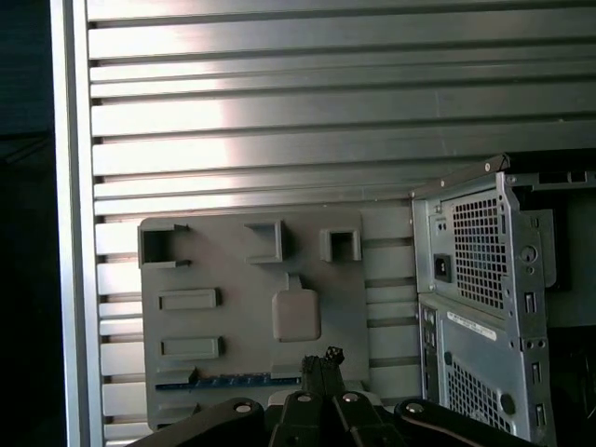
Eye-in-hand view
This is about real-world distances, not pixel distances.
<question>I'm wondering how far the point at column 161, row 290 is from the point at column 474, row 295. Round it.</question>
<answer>28 cm</answer>
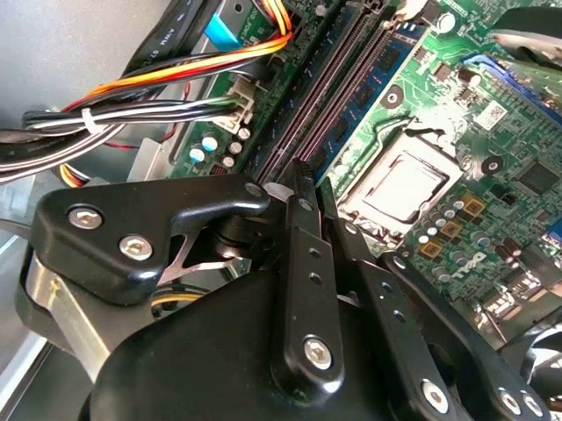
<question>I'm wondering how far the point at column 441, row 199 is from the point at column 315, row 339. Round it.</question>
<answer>16 cm</answer>
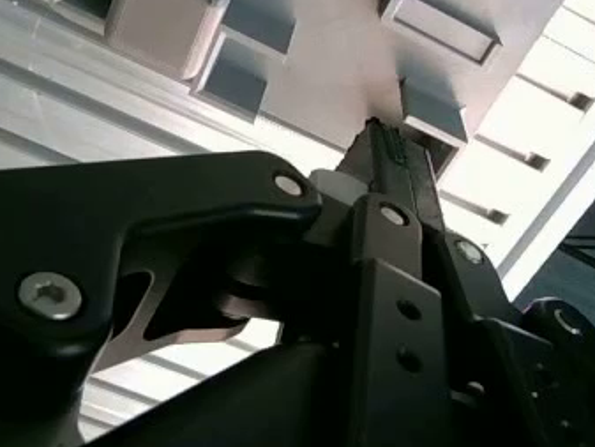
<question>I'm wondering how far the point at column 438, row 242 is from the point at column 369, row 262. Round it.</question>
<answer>3 cm</answer>
